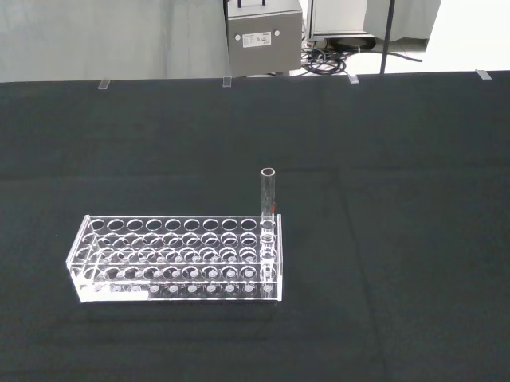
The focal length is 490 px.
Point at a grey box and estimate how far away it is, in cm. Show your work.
Location: (264, 36)
Opposite edges: (228, 38), (300, 38)
Apparent size = 300 − 228 = 72 px
Physical size ≈ 27.0 cm
Distance = focal length × physical size ÷ apparent size = 490 × 27.0 ÷ 72 = 183.8 cm
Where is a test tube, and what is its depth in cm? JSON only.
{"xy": [268, 203], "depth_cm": 57.7}
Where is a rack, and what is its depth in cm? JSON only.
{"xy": [177, 259], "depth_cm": 64.3}
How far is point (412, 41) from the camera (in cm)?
241.9
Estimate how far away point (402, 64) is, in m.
2.292
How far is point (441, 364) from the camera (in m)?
0.543
